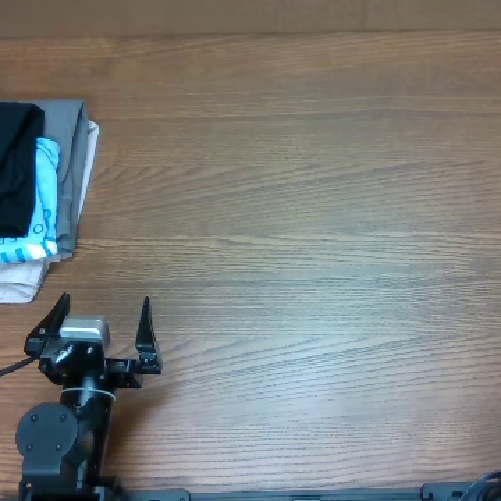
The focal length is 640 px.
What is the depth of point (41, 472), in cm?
56.5
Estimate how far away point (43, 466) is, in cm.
56.6
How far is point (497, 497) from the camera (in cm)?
72.7
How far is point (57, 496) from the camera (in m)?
0.66
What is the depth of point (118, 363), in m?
0.69
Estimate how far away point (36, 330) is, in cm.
70.4
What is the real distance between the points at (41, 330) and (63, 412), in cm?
14.4
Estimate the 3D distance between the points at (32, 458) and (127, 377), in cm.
15.1
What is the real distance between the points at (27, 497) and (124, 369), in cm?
15.3
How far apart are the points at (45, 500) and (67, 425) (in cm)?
10.4
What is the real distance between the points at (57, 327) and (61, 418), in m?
0.18
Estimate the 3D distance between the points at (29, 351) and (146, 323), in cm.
13.1
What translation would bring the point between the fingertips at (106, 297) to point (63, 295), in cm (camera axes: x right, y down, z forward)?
-4.8, -0.2, -0.9
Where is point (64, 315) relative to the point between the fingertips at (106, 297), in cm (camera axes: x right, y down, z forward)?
-4.9, 2.1, -0.1
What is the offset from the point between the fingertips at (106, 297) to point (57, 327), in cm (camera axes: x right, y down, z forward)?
-5.6, 3.6, -0.7
